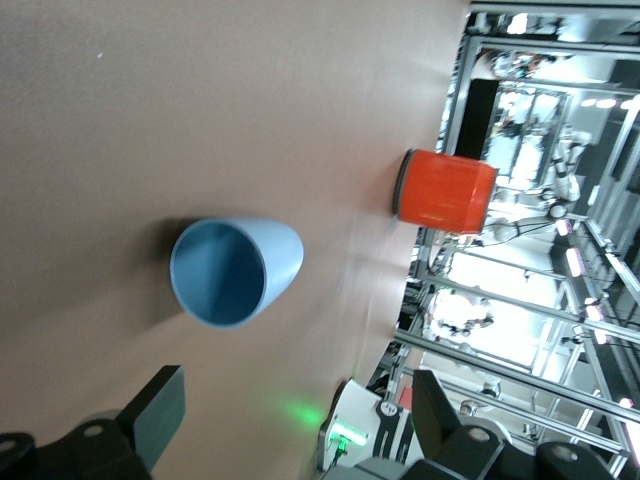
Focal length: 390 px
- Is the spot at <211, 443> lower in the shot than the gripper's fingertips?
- yes
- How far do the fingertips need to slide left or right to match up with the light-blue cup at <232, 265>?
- 0.063 meters to the left
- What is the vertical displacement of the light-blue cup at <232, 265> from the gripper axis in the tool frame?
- 0.032 meters up
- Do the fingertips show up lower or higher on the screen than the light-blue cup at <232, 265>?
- lower
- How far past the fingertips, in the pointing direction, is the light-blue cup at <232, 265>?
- 0.152 meters
